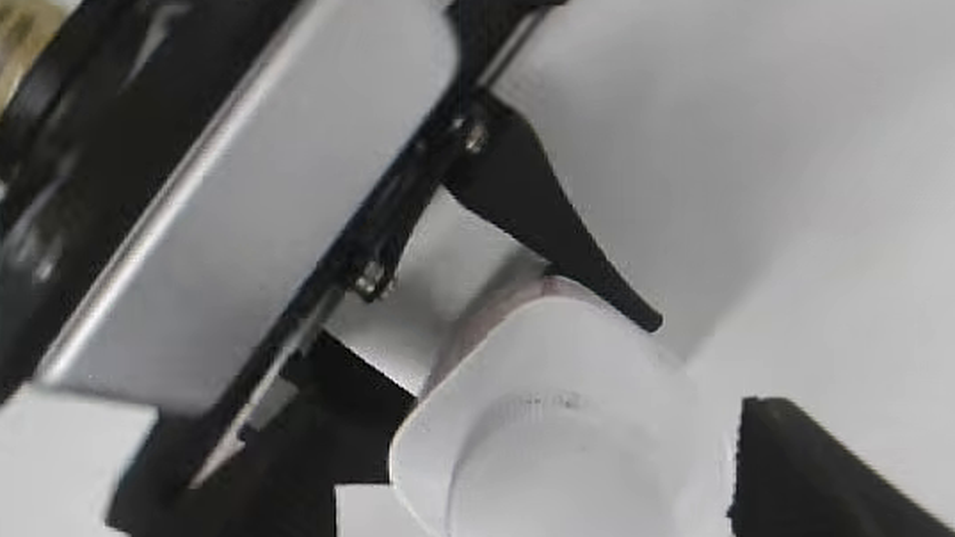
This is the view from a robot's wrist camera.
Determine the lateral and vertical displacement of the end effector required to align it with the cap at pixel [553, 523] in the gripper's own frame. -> Right by 0.2 cm, then down by 1.9 cm
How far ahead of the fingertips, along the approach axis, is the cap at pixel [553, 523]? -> 1.1 cm
